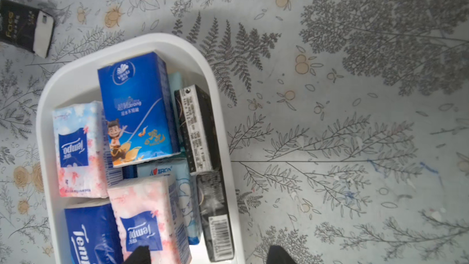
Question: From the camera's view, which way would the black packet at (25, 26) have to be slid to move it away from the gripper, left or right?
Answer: left

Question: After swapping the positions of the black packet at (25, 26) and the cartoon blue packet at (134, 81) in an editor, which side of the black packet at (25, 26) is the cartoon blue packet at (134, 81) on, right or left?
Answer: left

